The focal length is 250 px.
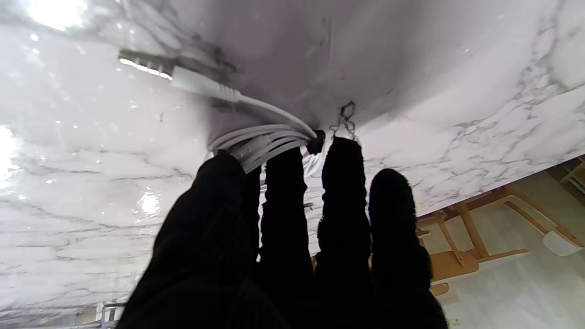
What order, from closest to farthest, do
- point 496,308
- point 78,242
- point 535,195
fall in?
point 78,242, point 496,308, point 535,195

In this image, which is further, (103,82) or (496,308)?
(496,308)

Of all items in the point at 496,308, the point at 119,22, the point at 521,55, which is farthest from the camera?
the point at 496,308

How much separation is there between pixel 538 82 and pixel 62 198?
26.6 cm

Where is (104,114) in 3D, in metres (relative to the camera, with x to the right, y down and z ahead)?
(-0.065, -0.022, 0.088)

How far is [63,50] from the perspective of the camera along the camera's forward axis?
67 mm

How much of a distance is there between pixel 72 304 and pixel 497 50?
0.516 m

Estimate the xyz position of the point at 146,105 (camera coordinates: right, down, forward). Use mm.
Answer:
(-51, -25, 89)

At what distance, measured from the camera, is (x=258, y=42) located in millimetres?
79

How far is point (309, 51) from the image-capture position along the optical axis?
87 millimetres

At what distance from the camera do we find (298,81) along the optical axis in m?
0.097

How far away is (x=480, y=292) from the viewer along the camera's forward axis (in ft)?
1.668

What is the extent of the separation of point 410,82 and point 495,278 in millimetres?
597

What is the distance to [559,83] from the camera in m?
0.145

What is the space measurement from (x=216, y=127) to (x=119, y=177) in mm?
58

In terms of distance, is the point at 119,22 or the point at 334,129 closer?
the point at 119,22

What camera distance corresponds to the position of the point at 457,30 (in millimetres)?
94

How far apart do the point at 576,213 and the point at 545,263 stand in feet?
0.410

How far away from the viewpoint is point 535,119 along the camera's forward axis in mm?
184

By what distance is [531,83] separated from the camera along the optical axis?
0.139 meters

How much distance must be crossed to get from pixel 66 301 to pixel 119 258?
185mm

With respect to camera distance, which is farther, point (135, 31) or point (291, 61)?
point (291, 61)

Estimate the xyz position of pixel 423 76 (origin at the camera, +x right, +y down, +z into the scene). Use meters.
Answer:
(0.062, -0.044, 0.112)
